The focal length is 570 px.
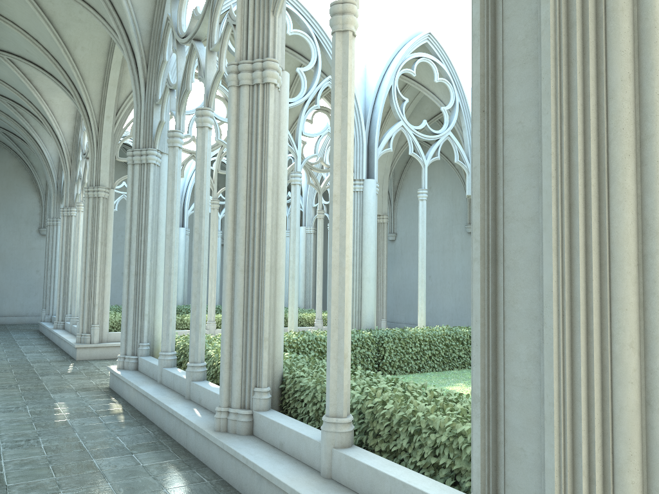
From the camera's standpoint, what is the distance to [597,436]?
235cm

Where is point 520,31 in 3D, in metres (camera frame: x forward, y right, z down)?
(2.73, 0.91, -1.03)

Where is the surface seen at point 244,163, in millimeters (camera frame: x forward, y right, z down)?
(5743, -852, -845)

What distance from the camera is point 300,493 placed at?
13.0 ft

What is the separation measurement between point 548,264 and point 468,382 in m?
8.55

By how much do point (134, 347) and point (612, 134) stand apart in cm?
864

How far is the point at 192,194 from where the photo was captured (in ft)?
92.2

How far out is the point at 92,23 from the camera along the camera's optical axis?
1247 centimetres

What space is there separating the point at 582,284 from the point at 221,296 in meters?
27.1

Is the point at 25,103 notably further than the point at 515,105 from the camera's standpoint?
Yes

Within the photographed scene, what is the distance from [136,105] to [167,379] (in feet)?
15.8

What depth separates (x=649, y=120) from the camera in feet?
7.85

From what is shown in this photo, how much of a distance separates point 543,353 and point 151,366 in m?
7.29

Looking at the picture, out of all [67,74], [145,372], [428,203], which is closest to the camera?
[145,372]

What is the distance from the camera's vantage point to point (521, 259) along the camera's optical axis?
8.73 feet

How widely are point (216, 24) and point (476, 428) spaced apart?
21.0 ft

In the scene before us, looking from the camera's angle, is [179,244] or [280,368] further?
[179,244]

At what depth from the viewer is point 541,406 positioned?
2.52 metres

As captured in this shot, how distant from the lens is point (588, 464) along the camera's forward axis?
7.74 feet

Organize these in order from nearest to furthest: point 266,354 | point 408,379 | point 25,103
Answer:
point 266,354
point 408,379
point 25,103

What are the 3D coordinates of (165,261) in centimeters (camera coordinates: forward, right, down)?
(836, -241, 21)

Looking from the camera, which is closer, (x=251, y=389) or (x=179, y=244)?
(x=251, y=389)

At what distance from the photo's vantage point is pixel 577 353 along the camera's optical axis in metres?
2.38
